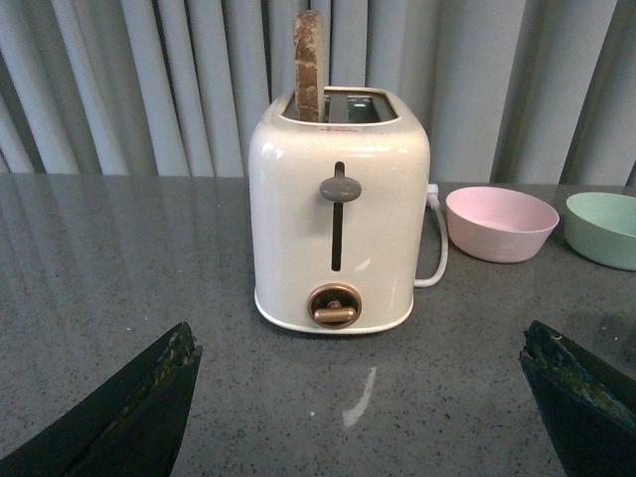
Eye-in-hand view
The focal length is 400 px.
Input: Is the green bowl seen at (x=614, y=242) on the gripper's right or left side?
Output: Right.
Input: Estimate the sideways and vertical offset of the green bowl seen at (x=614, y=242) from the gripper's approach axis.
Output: 11.6 inches to the right / 5.1 inches down.
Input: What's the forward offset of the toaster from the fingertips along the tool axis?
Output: 5.4 inches.
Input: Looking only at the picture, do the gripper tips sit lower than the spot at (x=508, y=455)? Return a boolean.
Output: False.
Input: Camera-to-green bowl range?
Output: 15.8 inches.
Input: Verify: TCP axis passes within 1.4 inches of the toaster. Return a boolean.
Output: True
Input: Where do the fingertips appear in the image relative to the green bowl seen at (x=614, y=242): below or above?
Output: Below.
